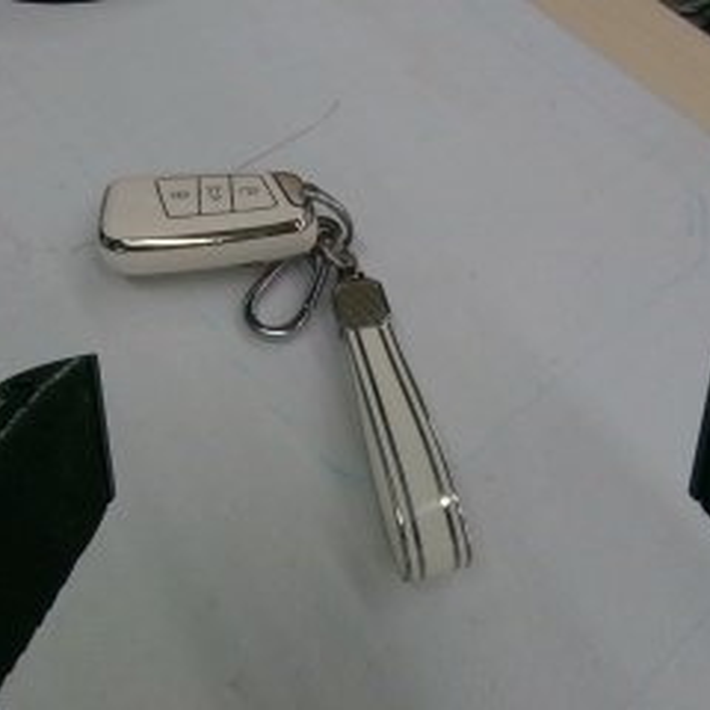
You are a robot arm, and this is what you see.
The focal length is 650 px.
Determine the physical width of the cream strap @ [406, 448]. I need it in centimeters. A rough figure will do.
2 centimeters.
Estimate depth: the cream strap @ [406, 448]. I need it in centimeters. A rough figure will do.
17 centimeters.
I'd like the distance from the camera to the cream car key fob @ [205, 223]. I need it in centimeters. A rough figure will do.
20 centimeters.
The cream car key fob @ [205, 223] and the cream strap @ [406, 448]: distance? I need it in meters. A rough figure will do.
0.09 meters.
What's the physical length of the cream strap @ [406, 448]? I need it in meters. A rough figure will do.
0.09 meters.
